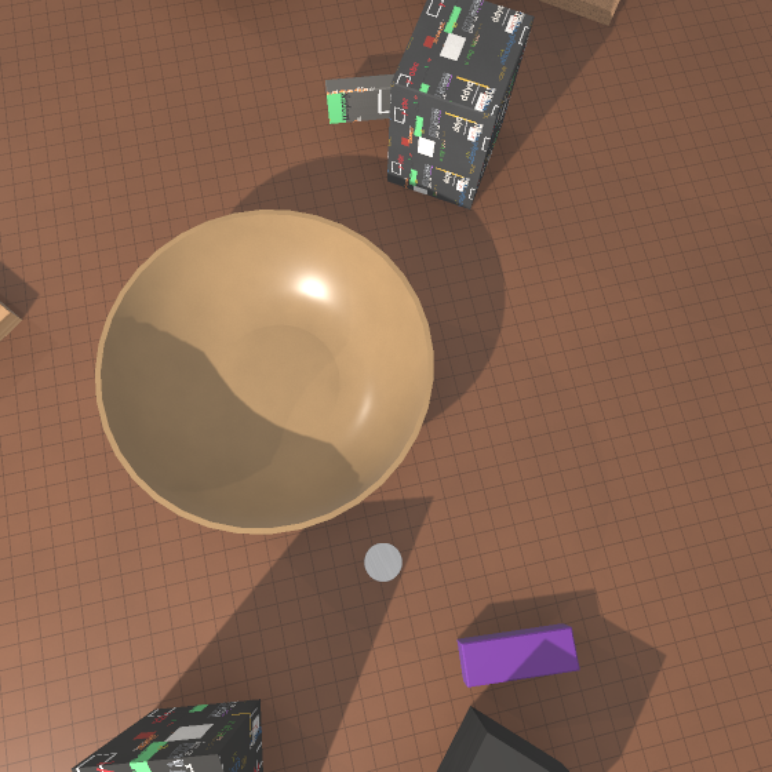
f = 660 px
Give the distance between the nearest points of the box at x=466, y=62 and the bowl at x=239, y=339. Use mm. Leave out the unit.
64
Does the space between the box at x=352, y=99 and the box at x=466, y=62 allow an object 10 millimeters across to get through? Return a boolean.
False
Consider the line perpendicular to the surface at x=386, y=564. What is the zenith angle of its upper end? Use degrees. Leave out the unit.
0
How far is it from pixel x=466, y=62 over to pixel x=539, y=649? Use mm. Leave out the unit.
316
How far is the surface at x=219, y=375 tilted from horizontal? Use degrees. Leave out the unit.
2
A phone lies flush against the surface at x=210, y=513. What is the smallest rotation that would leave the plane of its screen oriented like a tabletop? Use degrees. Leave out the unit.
65
